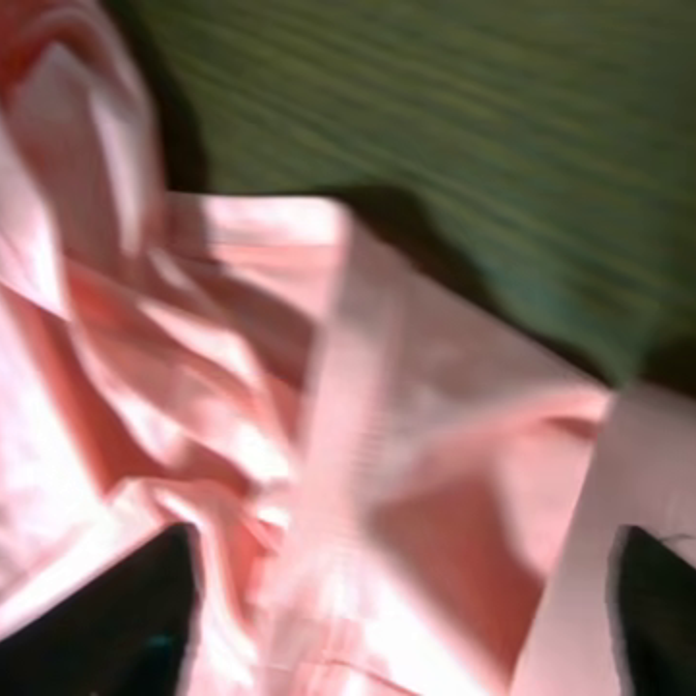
The pink cloth at (x=203, y=368) is on the left or the right of the end effector?
left
What is the projected distance from the fingertips to the pink cloth at (x=203, y=368) along the approach direction? Give it in cm. Number only.
9.6
